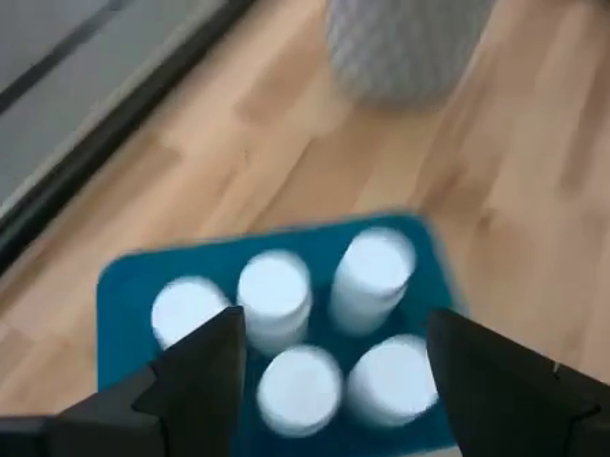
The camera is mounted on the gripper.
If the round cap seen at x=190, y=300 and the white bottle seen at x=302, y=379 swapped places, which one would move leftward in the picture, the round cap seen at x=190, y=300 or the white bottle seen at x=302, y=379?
the white bottle
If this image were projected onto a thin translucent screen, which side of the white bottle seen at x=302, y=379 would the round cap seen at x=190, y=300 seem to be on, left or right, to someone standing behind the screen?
right
